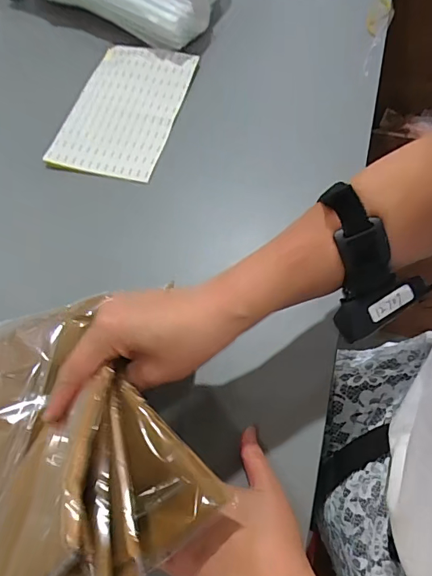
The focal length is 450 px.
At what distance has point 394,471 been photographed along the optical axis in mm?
289

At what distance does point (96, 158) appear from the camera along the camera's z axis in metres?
0.57

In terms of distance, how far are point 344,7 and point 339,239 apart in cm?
52.4

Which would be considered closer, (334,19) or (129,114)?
(129,114)

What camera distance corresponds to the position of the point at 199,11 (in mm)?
622

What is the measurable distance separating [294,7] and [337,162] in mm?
288

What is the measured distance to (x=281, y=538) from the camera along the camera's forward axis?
1.000 feet

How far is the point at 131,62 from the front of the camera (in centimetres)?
62.4

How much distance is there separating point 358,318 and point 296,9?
52.0 cm

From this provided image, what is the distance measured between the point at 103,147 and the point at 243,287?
0.34m

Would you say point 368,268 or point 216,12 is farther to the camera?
point 216,12

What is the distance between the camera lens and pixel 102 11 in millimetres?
655

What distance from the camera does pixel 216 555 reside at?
1.003 ft

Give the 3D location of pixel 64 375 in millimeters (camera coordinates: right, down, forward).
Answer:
(-103, 64, 323)

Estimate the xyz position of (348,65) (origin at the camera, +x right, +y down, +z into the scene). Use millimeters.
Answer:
(218, -344, 784)

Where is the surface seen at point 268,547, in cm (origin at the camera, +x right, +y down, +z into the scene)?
(3.8, 19.0, 30.0)

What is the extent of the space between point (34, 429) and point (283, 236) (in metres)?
0.24

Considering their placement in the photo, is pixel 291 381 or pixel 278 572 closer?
pixel 278 572

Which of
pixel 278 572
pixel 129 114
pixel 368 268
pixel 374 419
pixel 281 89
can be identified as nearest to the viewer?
pixel 278 572

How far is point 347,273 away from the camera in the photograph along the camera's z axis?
34.3 cm

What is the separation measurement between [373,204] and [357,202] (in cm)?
1.2

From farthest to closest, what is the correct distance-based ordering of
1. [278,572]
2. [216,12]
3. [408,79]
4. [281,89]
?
[408,79]
[281,89]
[216,12]
[278,572]

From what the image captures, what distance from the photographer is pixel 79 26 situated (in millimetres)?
681
